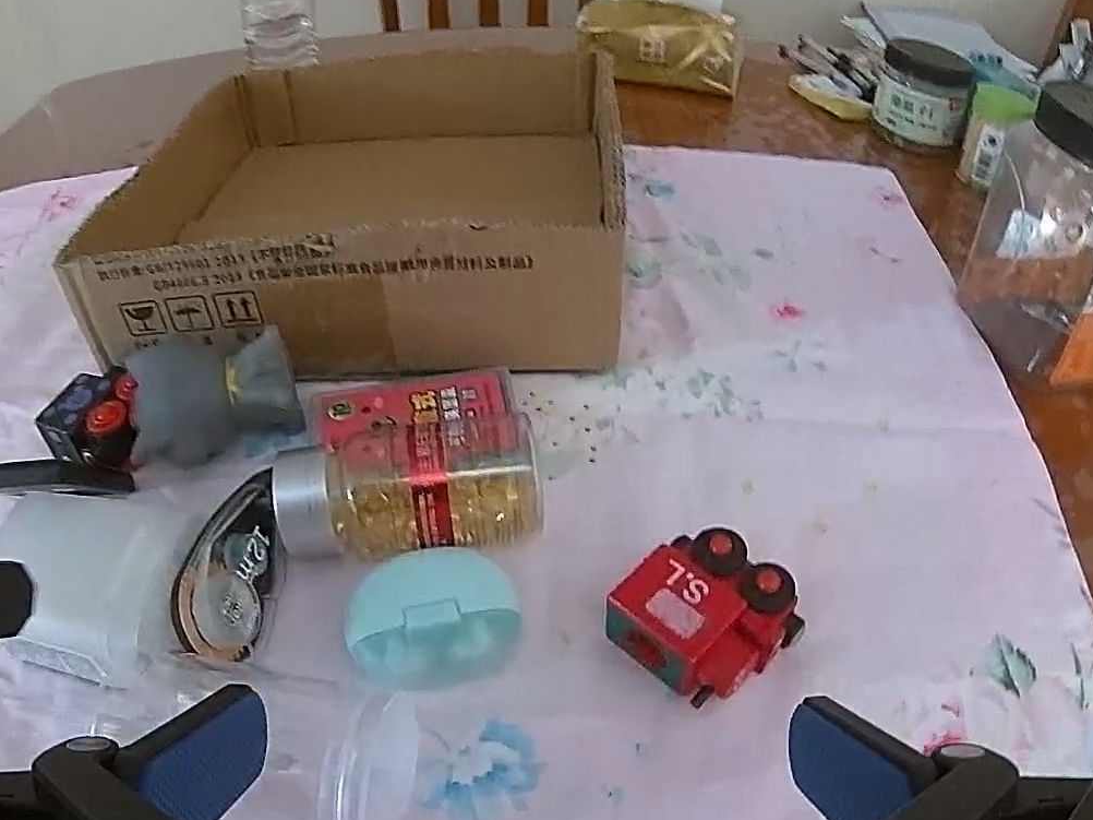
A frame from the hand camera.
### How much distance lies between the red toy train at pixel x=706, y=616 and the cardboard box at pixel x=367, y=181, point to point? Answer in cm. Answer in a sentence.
The real-world distance between the red toy train at pixel x=706, y=616 and the cardboard box at pixel x=367, y=181 is approximately 35.2 centimetres.

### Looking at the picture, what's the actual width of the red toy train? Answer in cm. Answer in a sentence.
To fit around the red toy train, the fingers should spread 5.2 centimetres.

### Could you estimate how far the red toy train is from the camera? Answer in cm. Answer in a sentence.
The camera is separated from the red toy train by 24.9 centimetres.

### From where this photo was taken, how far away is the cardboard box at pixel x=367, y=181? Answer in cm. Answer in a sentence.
The camera sees the cardboard box at pixel x=367, y=181 at a depth of 46.2 centimetres.

